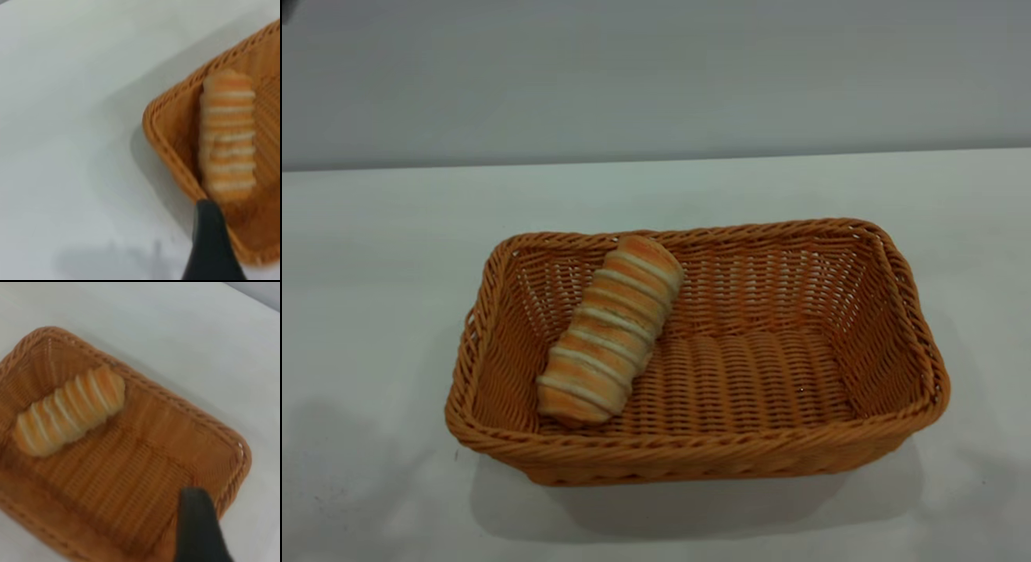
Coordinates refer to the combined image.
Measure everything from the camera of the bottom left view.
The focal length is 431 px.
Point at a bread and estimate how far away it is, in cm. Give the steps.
Location: (66, 413)
Opposite edges: (17, 445), (122, 379)
Span in the image = sqrt((122 - 17)**2 + (445 - 379)**2) = 124 px
Real span ~ 14.5 cm
Depth = focal length * real span / span in the image = 431 * 14.5 / 124 = 50.4 cm
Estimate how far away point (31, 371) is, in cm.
52.9
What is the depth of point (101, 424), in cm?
55.1
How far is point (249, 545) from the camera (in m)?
0.49
